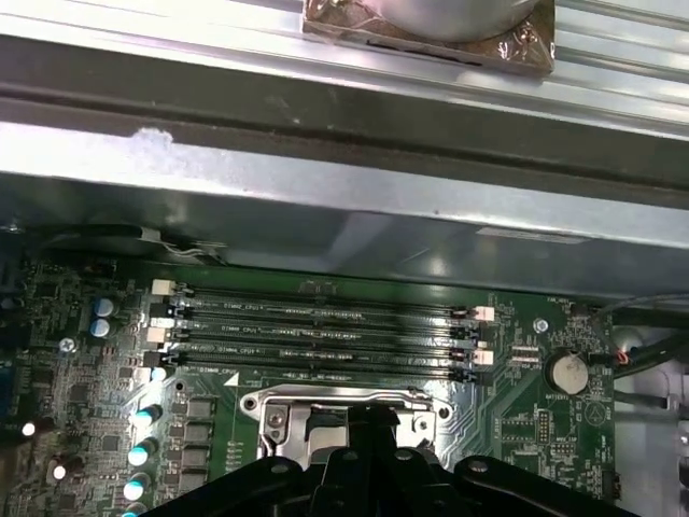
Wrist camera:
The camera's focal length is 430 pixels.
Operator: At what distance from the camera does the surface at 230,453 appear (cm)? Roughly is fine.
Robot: The surface at 230,453 sits about 19 centimetres away.
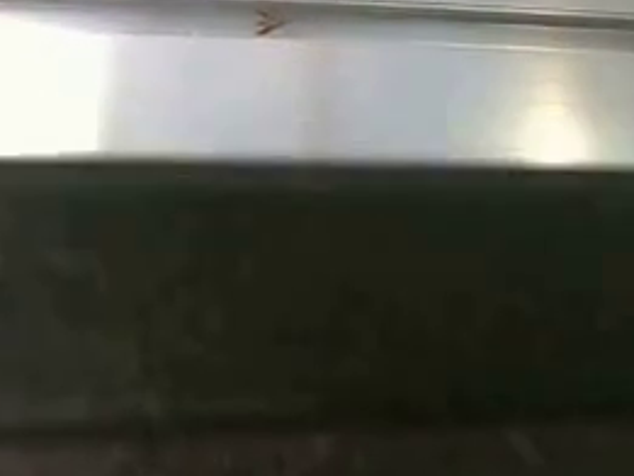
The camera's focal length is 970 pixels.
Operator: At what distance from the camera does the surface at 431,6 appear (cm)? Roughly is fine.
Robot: The surface at 431,6 sits about 22 centimetres away.
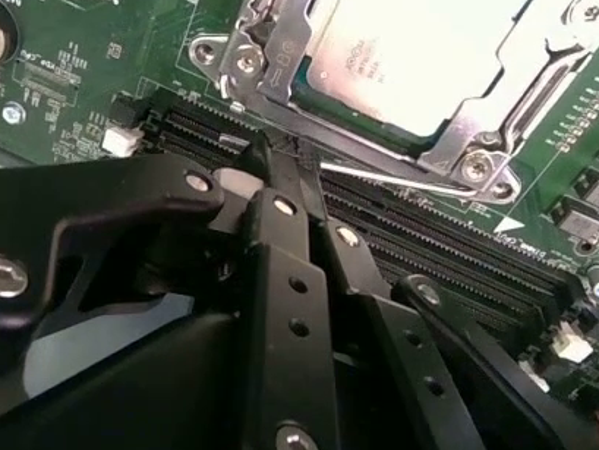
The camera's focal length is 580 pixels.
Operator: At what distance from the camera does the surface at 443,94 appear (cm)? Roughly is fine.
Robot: The surface at 443,94 sits about 15 centimetres away.
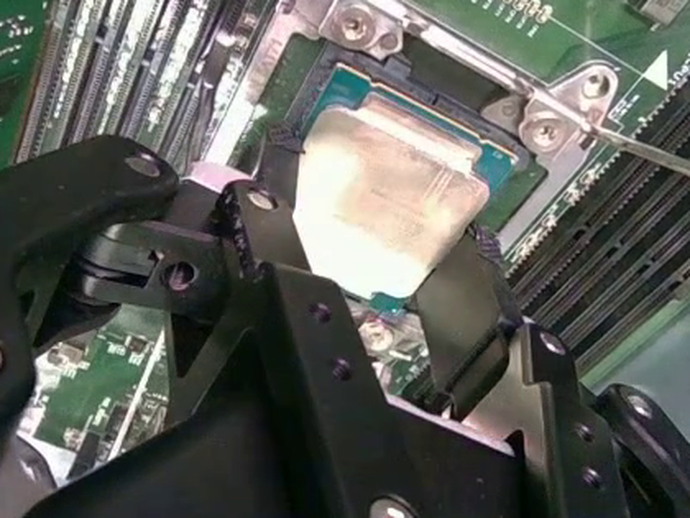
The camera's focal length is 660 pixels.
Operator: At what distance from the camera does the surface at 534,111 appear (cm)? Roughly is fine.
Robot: The surface at 534,111 sits about 14 centimetres away.
